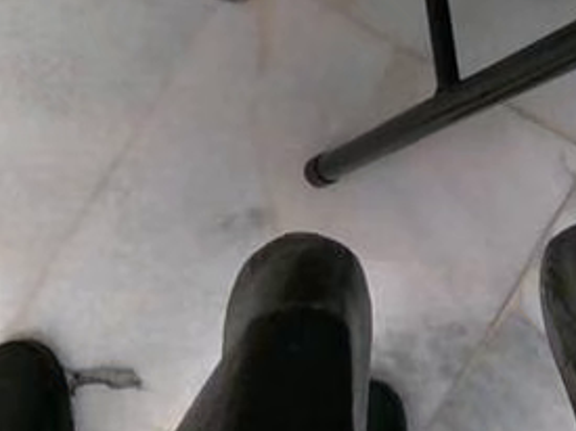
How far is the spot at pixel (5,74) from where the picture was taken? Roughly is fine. Approx. 71 cm
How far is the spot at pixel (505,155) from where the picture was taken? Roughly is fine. Approx. 65 cm
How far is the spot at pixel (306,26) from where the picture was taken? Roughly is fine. Approx. 68 cm
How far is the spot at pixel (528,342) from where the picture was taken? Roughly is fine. Approx. 63 cm
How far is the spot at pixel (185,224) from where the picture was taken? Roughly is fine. Approx. 67 cm
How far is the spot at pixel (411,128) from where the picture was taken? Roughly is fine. Approx. 52 cm
